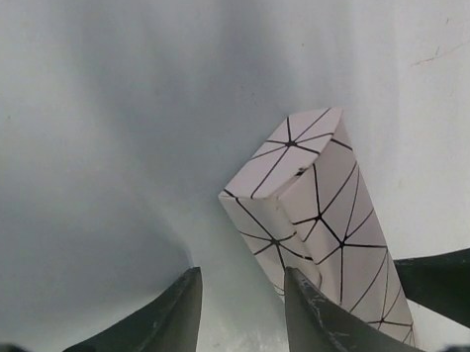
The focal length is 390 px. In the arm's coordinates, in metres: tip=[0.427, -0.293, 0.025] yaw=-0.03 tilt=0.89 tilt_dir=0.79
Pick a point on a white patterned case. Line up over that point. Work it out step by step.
White patterned case: pixel (297, 202)
Where the gripper would land: (219, 257)
Gap right in the image ~ 0.011 m
Gap up in the image ~ 0.026 m
Image right, in the arm's axes = (cos(yaw), sin(yaw)) = (cos(-0.03), sin(-0.03)) = (1.000, -0.030)
Image up, in the arm's axes = (-sin(yaw), cos(yaw)) = (0.030, 1.000)
Move = gap right * image right + gap up * image up = 0.011 * (1.000, -0.030) + 0.026 * (0.030, 1.000) = (0.012, 0.026) m
Target = tip + move = (0.427, -0.293) + (0.012, 0.026) = (0.439, -0.267) m
Distance to move = sqrt(0.012**2 + 0.026**2) = 0.029 m
Already lined up (within 0.02 m)? 0.029 >= 0.02, so no
